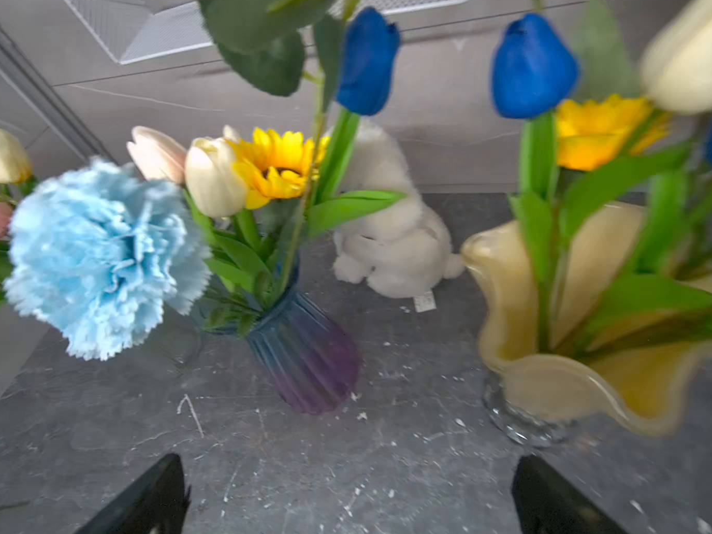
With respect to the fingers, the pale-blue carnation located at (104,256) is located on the left.
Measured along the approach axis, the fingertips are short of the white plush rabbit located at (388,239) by 26.6 cm.
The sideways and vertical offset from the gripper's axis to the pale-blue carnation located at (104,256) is 8.8 cm to the left and 3.8 cm up.
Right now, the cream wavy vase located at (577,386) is 15.3 cm from the gripper tips.
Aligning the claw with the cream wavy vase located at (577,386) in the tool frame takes 12.0 cm to the right and 4.9 cm down.
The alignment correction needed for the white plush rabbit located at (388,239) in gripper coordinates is 2.9 cm to the right and 4.2 cm down.
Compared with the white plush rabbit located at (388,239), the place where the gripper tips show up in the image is lower.
